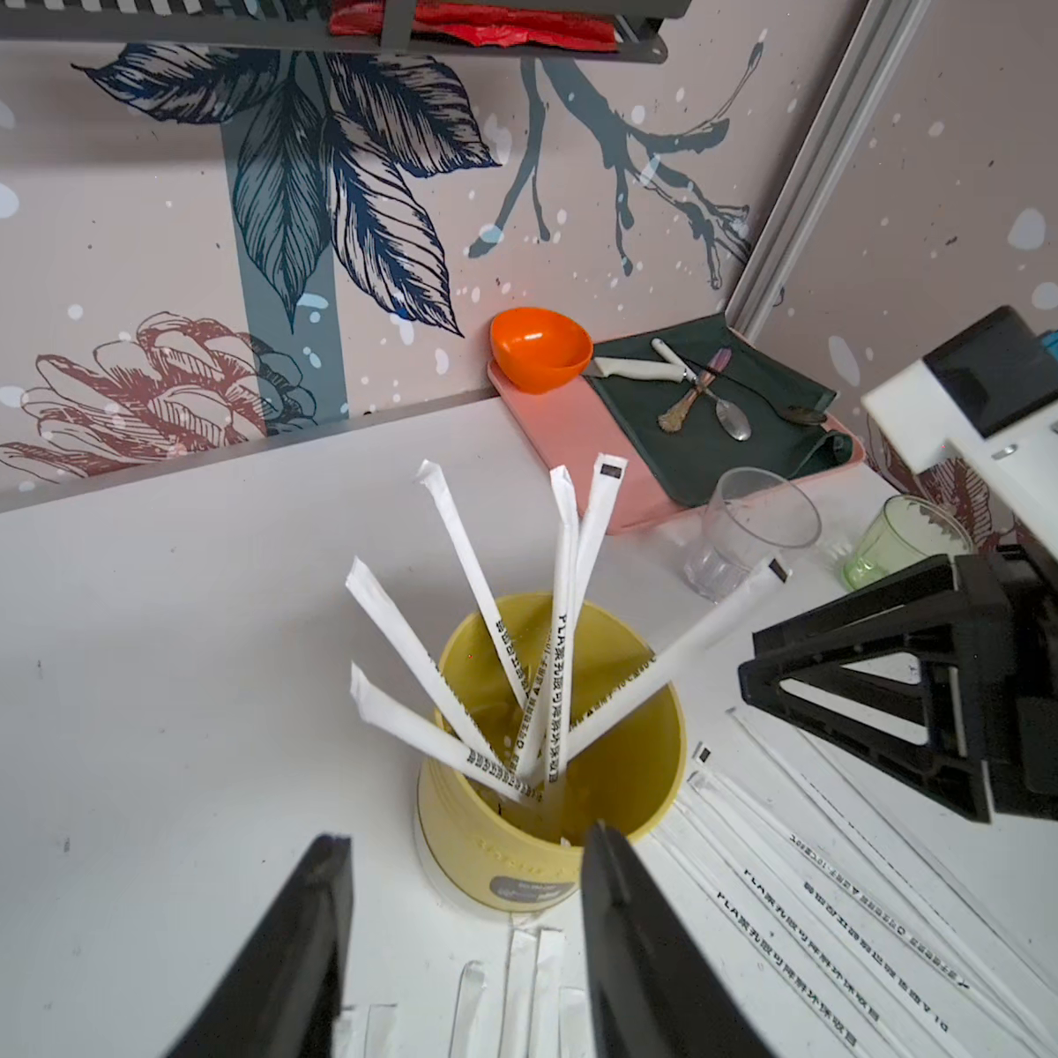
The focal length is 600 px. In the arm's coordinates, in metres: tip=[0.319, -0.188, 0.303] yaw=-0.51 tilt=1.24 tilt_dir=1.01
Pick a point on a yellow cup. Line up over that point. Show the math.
Yellow cup: at (517, 872)
Going straight down, the gripper lands at: (389, 1045)
Error right in the image ≈ 0.046 m
Error up in the image ≈ 0.045 m
Image right, in the arm's axes = (cos(yaw), sin(yaw)) = (cos(-0.51), sin(-0.51)) = (0.873, -0.488)
Image up, in the arm's axes = (-sin(yaw), cos(yaw)) = (0.488, 0.873)
Move = error right × image right + error up × image up = 0.046 × (0.873, -0.488) + 0.045 × (0.488, 0.873) = (0.062, 0.017) m
Target = tip + move = (0.319, -0.188) + (0.062, 0.017) = (0.381, -0.171) m
Distance to move = √(0.062² + 0.017²) = 0.064 m
Lined up before moving (within 0.02 m)? 0.064 ≥ 0.02, so no
